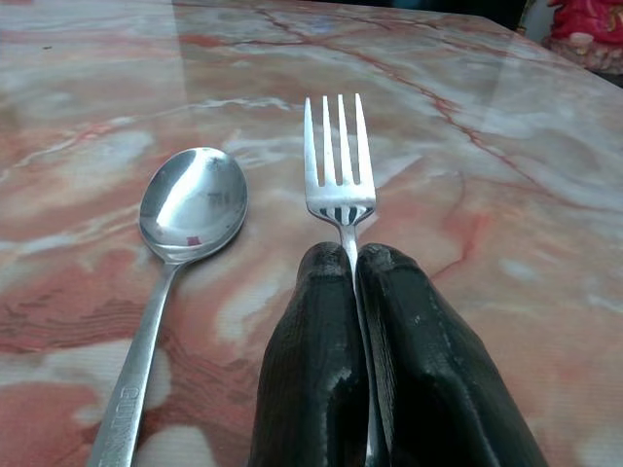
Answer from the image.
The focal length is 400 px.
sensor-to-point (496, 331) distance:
127 millimetres
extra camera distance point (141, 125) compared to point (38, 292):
109 millimetres
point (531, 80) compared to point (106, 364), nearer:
point (106, 364)
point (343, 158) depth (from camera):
155 millimetres
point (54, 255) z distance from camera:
144 millimetres
